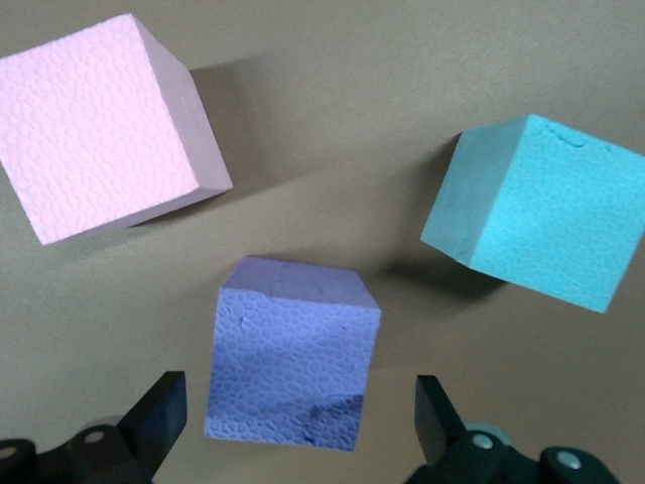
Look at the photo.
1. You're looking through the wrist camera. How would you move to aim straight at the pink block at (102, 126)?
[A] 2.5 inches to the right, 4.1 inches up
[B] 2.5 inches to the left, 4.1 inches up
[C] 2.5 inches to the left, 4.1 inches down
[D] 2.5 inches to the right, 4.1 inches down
[B] 2.5 inches to the left, 4.1 inches up
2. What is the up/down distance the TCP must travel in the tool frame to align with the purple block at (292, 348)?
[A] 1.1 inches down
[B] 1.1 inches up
[B] 1.1 inches up
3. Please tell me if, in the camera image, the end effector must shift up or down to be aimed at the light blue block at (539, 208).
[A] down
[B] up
[B] up
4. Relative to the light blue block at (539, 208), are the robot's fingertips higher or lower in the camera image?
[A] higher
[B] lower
[B] lower
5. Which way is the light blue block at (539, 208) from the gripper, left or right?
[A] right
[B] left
[A] right
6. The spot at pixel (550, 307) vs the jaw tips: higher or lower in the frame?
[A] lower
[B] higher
[B] higher
